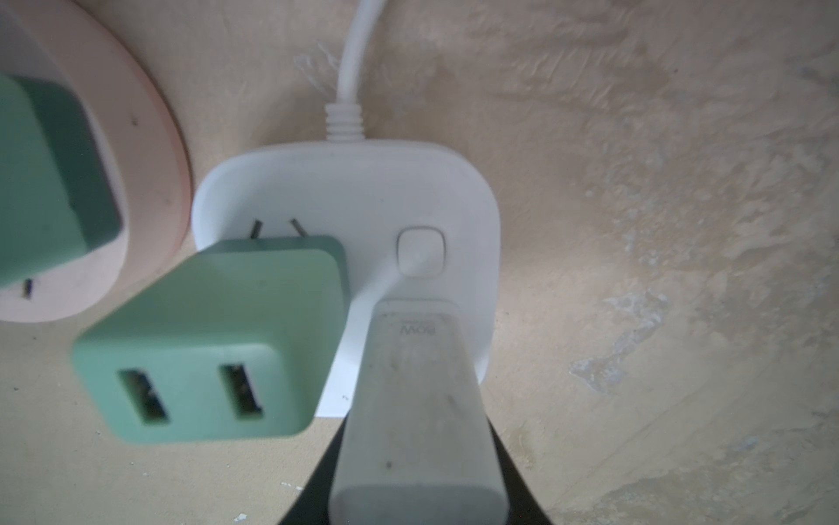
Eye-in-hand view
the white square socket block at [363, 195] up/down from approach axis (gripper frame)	up: 6 cm
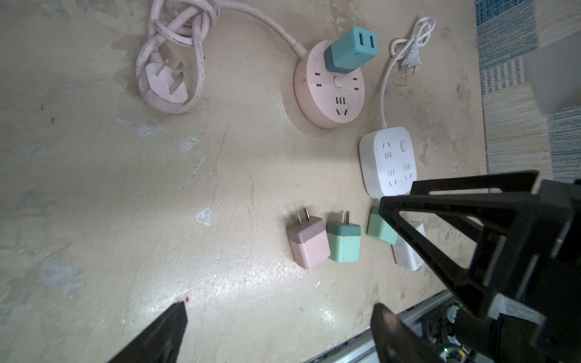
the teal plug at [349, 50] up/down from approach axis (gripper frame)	up: 10 cm
